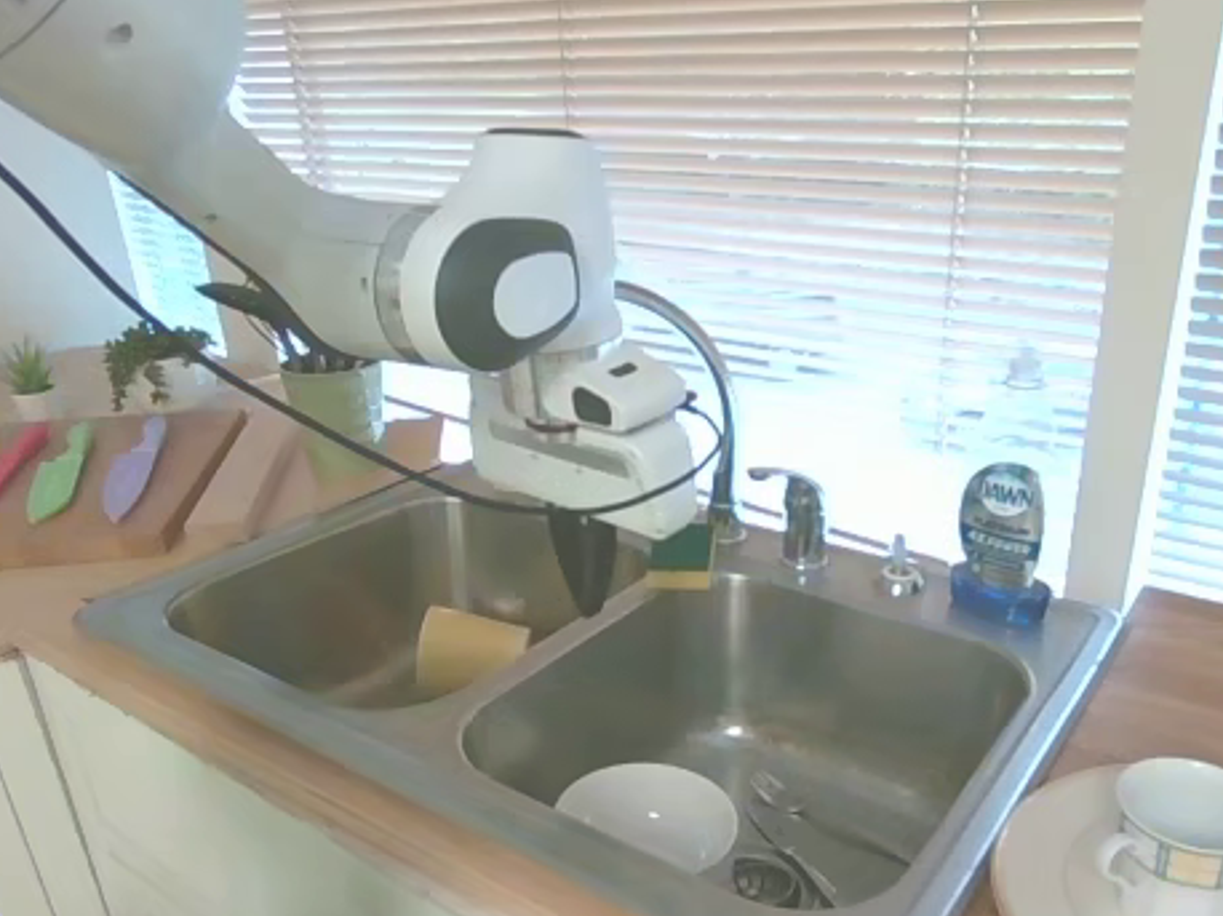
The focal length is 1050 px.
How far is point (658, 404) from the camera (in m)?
0.681
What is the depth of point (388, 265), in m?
0.592
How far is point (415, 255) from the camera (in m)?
0.584
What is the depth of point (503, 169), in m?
0.617
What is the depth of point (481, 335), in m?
0.589
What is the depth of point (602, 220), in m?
0.662
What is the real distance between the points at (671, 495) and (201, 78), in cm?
36.5
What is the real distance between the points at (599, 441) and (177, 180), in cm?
28.1
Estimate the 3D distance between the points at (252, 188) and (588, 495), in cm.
28.3
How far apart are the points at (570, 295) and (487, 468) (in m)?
0.215
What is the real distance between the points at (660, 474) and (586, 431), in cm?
5.8
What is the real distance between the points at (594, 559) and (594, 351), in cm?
16.6
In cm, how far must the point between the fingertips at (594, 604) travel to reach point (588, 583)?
3.2
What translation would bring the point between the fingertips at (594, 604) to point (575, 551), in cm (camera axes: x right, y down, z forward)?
-1.1, -4.1, -3.1
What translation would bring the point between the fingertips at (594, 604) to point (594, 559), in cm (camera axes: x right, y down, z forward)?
0.4, -3.6, -4.1
